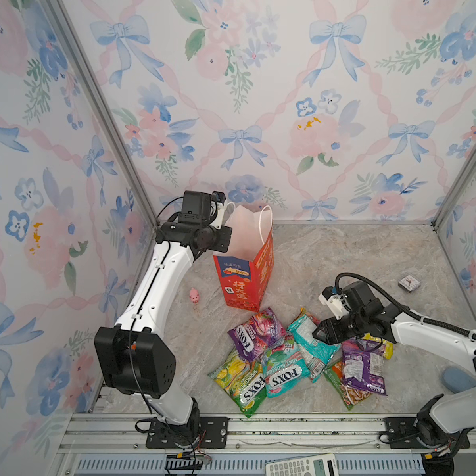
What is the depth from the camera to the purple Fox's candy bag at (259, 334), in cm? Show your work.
Edges: (249, 318), (269, 350)
True size ≈ 11.4 cm
Size in pixels = √((269 − 249)² + (350 − 318)²) = 38 px
Focal length ≈ 300 px
Distance = focal length × true size ÷ size in pixels = 300 × 11.4 ÷ 38 = 90.0 cm
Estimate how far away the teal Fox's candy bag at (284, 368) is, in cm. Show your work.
Edges: (262, 377), (305, 359)
True size ≈ 12.8 cm
Size in pixels = √((305 − 262)² + (377 − 359)²) = 47 px
Distance = focal length × true size ÷ size in pixels = 300 × 12.8 ÷ 47 = 81.7 cm
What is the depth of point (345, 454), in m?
0.729
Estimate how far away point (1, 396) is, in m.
0.573
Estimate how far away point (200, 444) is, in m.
0.732
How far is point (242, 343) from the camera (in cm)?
87.0
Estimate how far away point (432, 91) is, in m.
0.875
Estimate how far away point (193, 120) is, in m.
0.937
